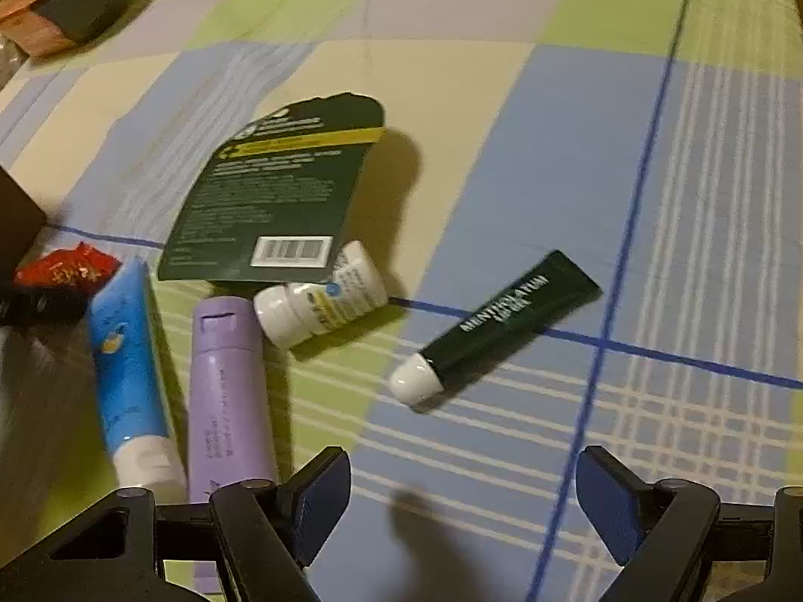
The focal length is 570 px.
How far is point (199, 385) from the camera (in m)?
0.20
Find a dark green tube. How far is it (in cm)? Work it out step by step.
Location: (505, 319)
Edges: (394, 399), (582, 269)
Size in the image = √((582 - 394)² + (399 - 269)²) = 229 px
True size ≈ 8.7 cm
Distance = focal length · true size / size in the image = 570 · 8.7 / 229 = 21.7 cm
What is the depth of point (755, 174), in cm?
22.4
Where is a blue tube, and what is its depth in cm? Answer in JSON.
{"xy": [124, 356], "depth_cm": 22.4}
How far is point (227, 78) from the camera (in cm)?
34.1
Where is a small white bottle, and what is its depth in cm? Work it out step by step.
Location: (320, 300)
Edges: (264, 332), (377, 270)
Size in the image = √((377 - 264)² + (332 - 270)²) = 129 px
True size ≈ 5.1 cm
Distance = focal length · true size / size in the image = 570 · 5.1 / 129 = 22.5 cm
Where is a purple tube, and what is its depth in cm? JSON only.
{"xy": [230, 396], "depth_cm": 19.7}
